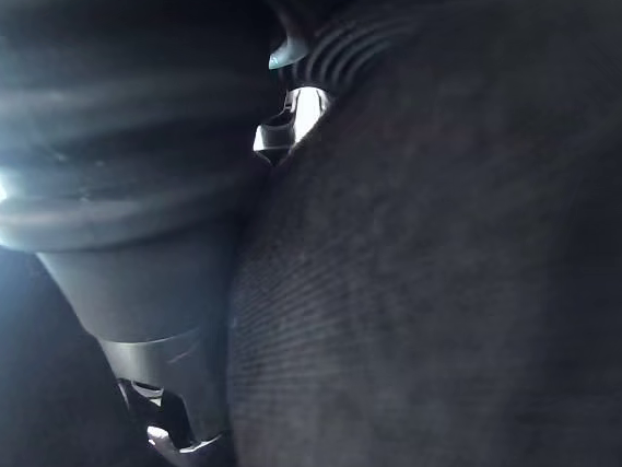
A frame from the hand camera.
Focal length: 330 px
Input: Find the real distance, not the image one, between the point at (274, 351) and the point at (384, 127). [centimetres] Number only.
Output: 4
Input: Does the point at (473, 67) sit beyond the 3.1cm mark from the camera? Return a boolean.
Output: True
Input: From this vantage point, how far off is the point at (97, 131) (centimetres)? Number only.
Output: 5
Input: What's the depth of the point at (384, 127) in this frame (centimetres)? Number only.
Output: 5
